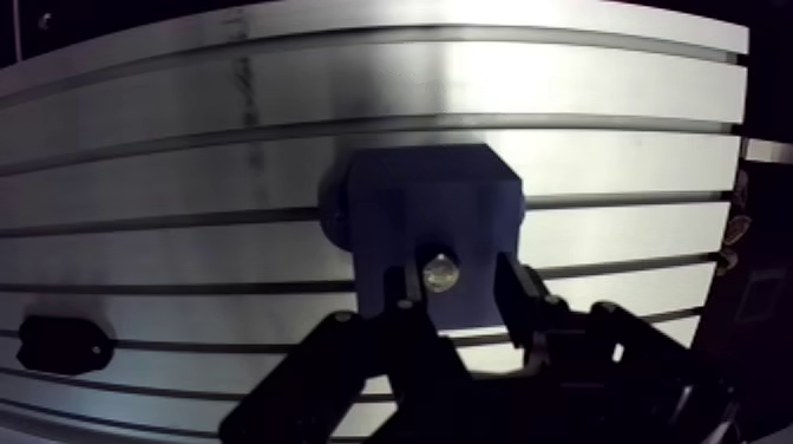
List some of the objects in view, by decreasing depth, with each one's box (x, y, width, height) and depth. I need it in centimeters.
black plastic part: [17, 316, 99, 60]; 29.0 cm
blue block: [343, 145, 182, 184]; 18.5 cm

